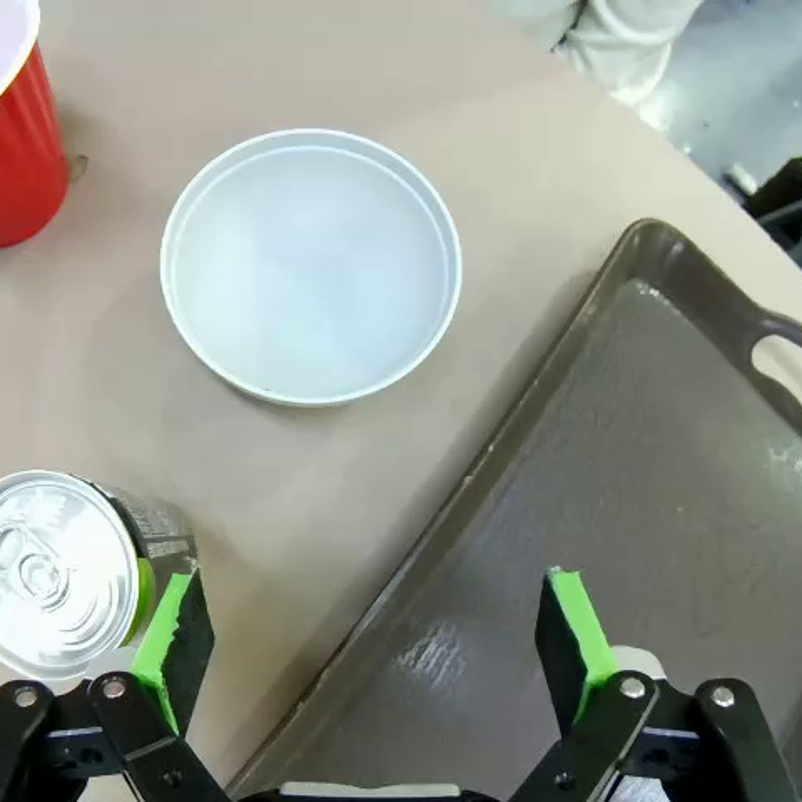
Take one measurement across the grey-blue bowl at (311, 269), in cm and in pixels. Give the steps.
Real size: about 11.3 cm
Edges: (161, 268), (461, 268)
Size in pixels = 461 - 161 = 300 px
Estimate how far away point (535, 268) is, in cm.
28.3
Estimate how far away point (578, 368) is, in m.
0.275
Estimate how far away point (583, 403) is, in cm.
27.2
